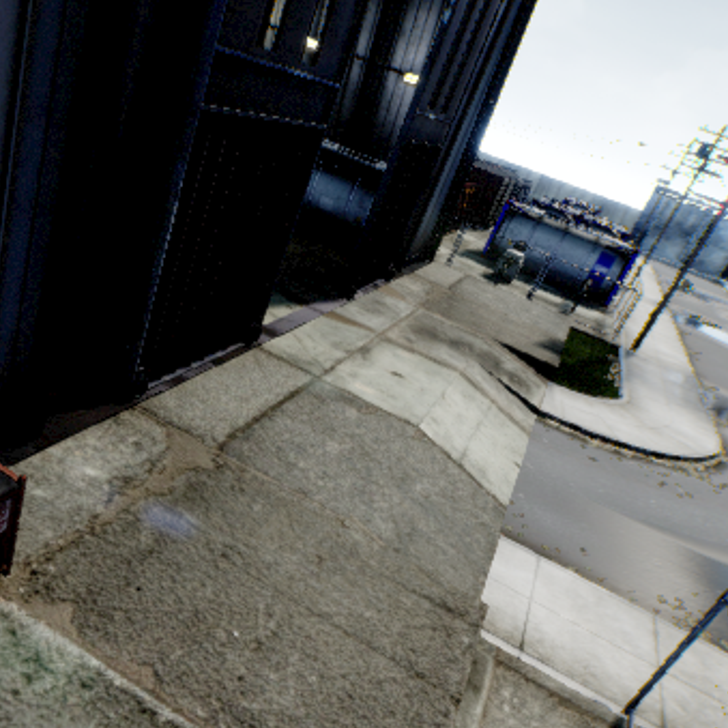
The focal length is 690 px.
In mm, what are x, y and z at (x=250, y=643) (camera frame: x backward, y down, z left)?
(-6855, 2956, 1201)

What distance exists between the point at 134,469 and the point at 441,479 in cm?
593

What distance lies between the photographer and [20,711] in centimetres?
509

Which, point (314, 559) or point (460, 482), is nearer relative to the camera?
point (314, 559)

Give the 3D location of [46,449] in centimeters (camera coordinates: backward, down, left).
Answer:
(-843, 114, 418)

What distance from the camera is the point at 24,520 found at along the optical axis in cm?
711

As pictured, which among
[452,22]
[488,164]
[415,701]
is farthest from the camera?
[488,164]

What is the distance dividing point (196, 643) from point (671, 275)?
68205 millimetres

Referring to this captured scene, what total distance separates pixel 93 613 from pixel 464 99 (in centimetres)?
2096

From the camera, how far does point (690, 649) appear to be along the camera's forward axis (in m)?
11.1

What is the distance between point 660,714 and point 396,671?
4.27m

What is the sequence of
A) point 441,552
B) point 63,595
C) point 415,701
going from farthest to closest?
point 441,552, point 415,701, point 63,595

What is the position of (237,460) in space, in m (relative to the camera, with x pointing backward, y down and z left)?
(-10.04, 1.48, 1.92)

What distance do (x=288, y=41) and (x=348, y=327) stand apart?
27.1ft

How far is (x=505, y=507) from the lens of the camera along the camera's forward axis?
44.6ft

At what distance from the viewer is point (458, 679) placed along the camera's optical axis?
7.65 metres

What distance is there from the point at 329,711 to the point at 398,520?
14.0ft

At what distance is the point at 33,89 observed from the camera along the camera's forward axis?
6494 mm

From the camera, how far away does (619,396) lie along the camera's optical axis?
23.3 m

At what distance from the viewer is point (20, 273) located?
7.27 meters

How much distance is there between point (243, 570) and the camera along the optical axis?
7860mm

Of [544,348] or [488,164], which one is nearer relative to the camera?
[544,348]

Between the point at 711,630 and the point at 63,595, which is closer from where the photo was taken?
the point at 63,595
